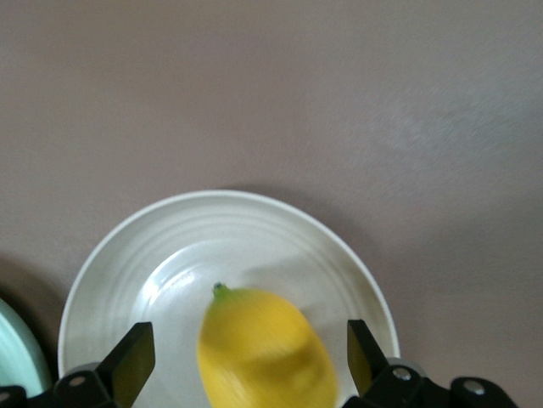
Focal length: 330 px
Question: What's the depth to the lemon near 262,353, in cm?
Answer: 16 cm

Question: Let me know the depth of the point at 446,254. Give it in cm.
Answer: 19 cm

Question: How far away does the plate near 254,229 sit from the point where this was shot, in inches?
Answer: 8 in

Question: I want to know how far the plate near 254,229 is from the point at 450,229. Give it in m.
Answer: 0.11 m

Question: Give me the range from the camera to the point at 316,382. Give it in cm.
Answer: 16 cm

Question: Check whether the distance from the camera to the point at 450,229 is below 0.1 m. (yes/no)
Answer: No

